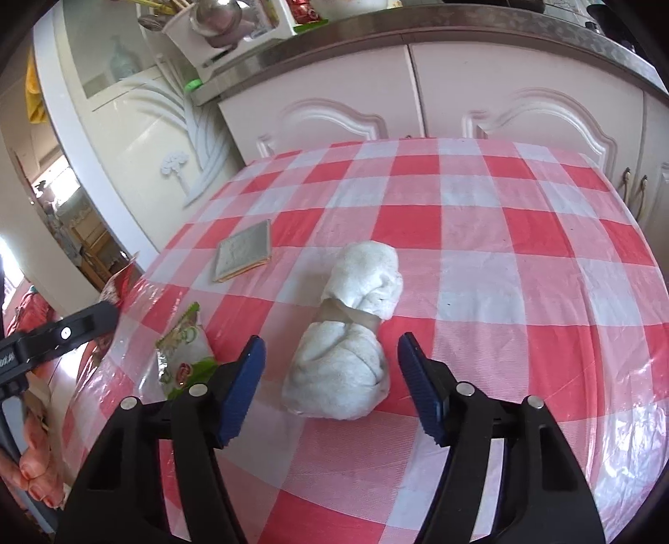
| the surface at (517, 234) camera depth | 16 cm |
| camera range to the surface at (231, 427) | 7 cm |
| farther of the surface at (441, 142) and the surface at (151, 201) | The surface at (151, 201) |
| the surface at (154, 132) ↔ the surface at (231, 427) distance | 60 cm |
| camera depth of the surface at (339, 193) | 26 cm |
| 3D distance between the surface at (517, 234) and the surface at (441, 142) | 20 cm |
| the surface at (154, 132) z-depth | 40 cm |
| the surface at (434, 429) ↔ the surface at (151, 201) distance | 59 cm |
